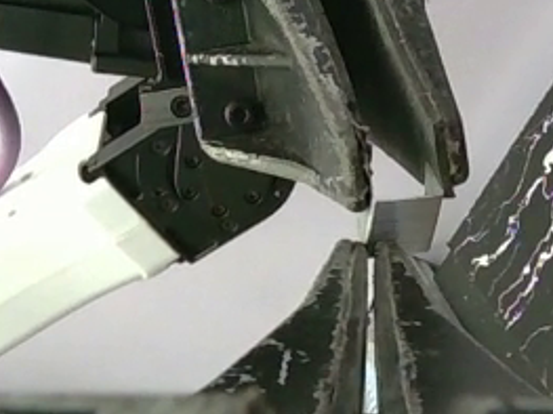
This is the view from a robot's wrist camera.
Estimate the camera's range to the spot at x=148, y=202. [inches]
Maybe 12.4 in.
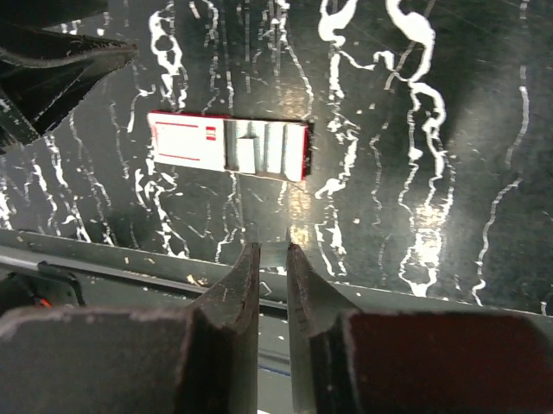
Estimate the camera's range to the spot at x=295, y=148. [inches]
Maybe 9.0 in.
